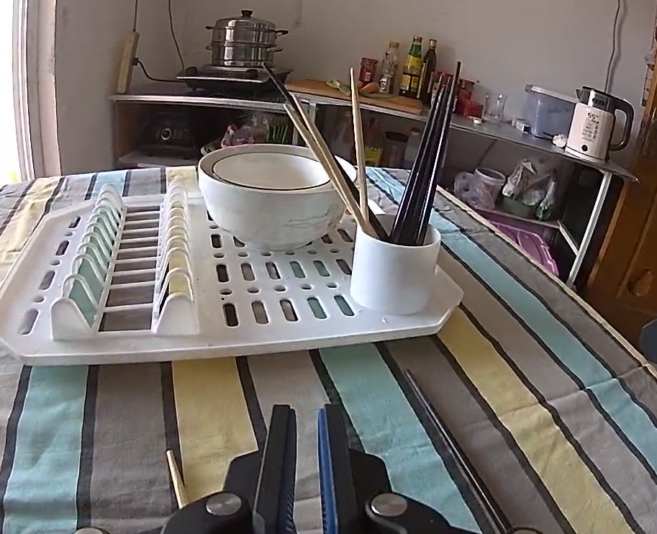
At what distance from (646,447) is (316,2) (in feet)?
5.984

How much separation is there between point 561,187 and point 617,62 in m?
0.627

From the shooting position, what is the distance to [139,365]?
273mm

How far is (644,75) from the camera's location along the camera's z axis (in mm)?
1404

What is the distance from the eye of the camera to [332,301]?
35.9cm

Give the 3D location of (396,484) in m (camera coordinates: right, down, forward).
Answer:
(0.038, 0.119, 0.221)

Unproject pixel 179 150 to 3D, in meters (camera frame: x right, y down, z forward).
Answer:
(-0.556, -0.446, 1.566)

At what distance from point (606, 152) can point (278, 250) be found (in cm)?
129.2

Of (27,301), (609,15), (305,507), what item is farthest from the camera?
(609,15)

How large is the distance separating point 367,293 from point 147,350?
0.567 feet

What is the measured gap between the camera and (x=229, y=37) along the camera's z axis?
4.573ft

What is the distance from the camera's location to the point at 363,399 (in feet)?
0.913

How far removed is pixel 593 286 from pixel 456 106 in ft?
2.826

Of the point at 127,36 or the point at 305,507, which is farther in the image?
the point at 127,36

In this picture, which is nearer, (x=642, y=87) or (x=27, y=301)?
(x=27, y=301)

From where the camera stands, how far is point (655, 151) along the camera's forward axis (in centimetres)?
121.3

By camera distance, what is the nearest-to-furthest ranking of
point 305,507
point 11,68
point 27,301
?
point 305,507, point 27,301, point 11,68

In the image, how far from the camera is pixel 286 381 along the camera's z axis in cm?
28.3

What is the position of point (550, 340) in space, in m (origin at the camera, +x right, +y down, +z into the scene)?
(0.204, 0.064, 0.365)

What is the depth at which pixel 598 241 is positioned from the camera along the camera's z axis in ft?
4.718

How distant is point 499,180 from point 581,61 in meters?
0.650

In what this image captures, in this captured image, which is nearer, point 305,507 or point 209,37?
point 305,507

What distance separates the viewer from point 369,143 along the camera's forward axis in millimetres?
1667
